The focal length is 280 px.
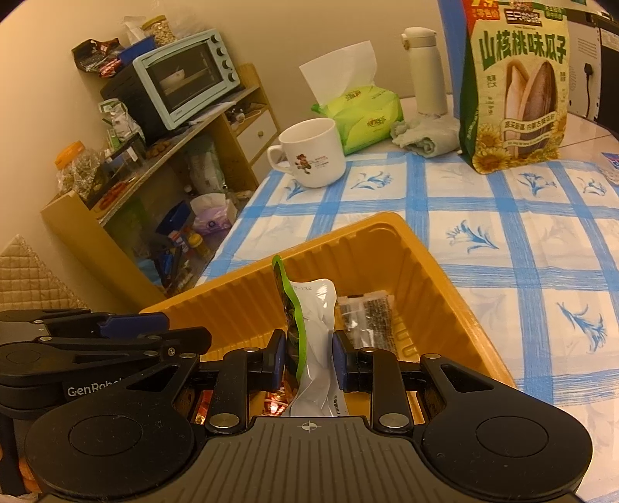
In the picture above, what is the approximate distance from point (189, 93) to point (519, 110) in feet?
3.260

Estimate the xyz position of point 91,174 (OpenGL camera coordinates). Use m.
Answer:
(-0.641, 0.275, -0.645)

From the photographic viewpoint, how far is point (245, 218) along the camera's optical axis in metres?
0.425

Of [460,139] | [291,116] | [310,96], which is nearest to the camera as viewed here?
[460,139]

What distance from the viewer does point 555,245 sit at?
0.228 m

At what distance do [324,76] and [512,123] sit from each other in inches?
11.65

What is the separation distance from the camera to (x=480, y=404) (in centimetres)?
5.7

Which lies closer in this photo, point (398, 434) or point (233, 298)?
point (398, 434)

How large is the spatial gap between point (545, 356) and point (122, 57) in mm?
1199

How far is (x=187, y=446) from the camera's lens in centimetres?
4.6

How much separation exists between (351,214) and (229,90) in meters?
0.977

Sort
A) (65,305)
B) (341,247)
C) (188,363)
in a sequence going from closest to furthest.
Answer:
1. (188,363)
2. (341,247)
3. (65,305)

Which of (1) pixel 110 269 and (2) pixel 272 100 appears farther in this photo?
(2) pixel 272 100

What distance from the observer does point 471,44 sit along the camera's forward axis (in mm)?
201

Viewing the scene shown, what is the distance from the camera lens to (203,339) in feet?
0.573

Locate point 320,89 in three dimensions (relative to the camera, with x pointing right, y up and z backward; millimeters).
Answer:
(20, 295, -412)

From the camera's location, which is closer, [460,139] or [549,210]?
[549,210]

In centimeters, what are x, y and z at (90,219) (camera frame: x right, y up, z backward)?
(-51.2, 11.4, -53.0)

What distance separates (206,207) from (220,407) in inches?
39.00

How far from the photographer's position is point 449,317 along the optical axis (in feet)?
0.557

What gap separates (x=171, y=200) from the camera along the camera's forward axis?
1.137 metres

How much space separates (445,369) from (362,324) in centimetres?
14.7

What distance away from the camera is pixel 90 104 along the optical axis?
71.1 cm
